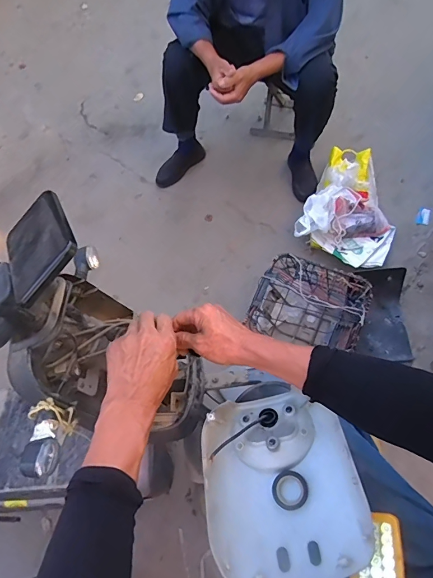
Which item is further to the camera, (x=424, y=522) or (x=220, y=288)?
(x=220, y=288)

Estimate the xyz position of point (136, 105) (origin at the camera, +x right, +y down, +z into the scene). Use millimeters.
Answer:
(-353, -821, 1802)

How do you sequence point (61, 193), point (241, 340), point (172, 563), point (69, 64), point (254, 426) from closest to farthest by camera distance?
point (241, 340) < point (254, 426) < point (172, 563) < point (61, 193) < point (69, 64)

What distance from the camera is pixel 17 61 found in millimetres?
2039

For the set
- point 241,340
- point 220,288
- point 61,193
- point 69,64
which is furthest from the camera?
point 69,64

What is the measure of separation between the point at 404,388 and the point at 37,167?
1708 mm

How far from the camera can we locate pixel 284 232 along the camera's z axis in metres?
1.402

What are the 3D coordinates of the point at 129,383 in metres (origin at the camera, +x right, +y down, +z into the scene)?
(-0.103, 0.114, 0.463)

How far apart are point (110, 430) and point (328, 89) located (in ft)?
3.677

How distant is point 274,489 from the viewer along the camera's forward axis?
21.73 inches

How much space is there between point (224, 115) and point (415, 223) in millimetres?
908

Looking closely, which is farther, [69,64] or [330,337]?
[69,64]

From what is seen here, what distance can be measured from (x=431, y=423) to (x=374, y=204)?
1075mm

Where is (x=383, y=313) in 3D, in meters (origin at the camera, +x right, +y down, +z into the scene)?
(0.552, 0.082, 1.229)

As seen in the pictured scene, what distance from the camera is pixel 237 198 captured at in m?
1.503

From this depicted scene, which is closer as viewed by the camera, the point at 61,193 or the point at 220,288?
the point at 220,288

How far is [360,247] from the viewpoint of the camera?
1296 millimetres

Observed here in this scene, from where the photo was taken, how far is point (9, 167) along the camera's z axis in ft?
5.684

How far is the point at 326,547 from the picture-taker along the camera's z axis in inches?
20.23

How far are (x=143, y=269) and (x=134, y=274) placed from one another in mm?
37

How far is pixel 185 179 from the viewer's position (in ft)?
5.122

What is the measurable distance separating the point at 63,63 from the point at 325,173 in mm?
1440

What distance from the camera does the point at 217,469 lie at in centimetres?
55.4
